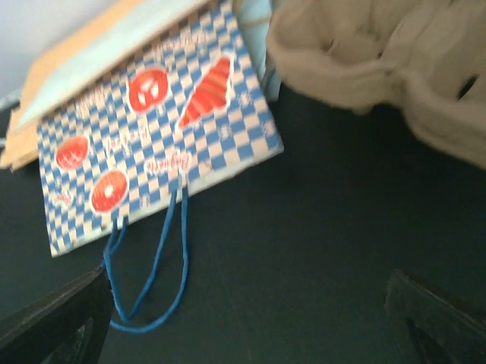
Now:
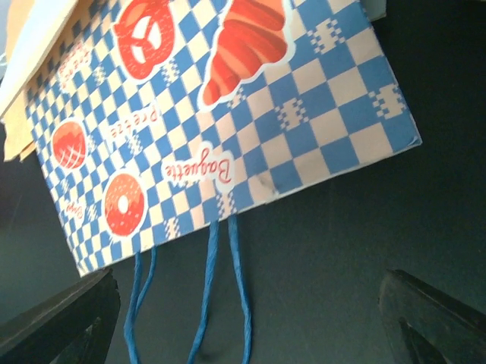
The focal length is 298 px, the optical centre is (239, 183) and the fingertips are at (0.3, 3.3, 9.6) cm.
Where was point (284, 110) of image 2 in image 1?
[221, 131]
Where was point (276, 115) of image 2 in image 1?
[217, 133]
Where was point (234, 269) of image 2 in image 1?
[181, 231]
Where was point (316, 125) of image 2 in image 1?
[236, 138]
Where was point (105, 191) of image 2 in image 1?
[95, 183]
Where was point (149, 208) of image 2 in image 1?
[130, 191]
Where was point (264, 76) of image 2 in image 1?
[213, 114]
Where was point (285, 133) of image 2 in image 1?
[220, 141]
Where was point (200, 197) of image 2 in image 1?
[168, 180]
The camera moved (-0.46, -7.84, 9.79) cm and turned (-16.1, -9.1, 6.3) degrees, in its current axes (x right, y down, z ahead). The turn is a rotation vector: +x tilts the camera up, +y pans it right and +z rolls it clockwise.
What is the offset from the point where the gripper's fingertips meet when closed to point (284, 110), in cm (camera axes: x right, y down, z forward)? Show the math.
In image 1: (221, 131)
Lens distortion: small
Corrected for the turn = (221, 131) rotated by (16.1, 9.1, -6.3) degrees = (258, 37)
Parallax in y = 37 - 110 = -73 px
Pixels from centre = 37 - 183 = -146 px
Depth = (focal length * move down - pixels from centre * move ahead) / parallax = (298 * (-7.84) - (-146) * 9.79) / (-73) = (-2336.32 - (-1429.34)) / (-73) = -906.98 / (-73) = 12.4 cm
Right of the camera = (x - centre x) * depth / focal length = (284 - 239) * 12.4 / 298 = 1.9 cm
Down from the camera = (y - centre y) * depth / focal length = (110 - 183) * 12.4 / 298 = -3.0 cm
From the fingertips = (right, down, depth) - fingertips = (1.9, -3.0, 12.4) - (0.3, 3.3, 9.6) = (1.6, -6.3, 2.8) cm
If I closed now, would that point be between the fingertips? no
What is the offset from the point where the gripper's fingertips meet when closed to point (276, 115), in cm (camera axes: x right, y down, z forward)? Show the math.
In image 1: (217, 133)
Lens distortion: small
Corrected for the turn = (217, 133) rotated by (16.1, 9.1, -6.3) degrees = (254, 41)
Parallax in y = 41 - 115 = -74 px
Pixels from centre = 41 - 183 = -142 px
Depth = (focal length * move down - pixels from centre * move ahead) / parallax = (298 * (-7.84) - (-142) * 9.79) / (-74) = (-2336.32 - (-1390.18)) / (-74) = -946.14 / (-74) = 12.8 cm
Right of the camera = (x - centre x) * depth / focal length = (276 - 239) * 12.8 / 298 = 1.6 cm
Down from the camera = (y - centre y) * depth / focal length = (115 - 183) * 12.8 / 298 = -2.9 cm
From the fingertips = (right, down, depth) - fingertips = (1.6, -2.9, 12.8) - (0.3, 3.3, 9.6) = (1.3, -6.2, 3.2) cm
If I closed now, would that point be between the fingertips? no
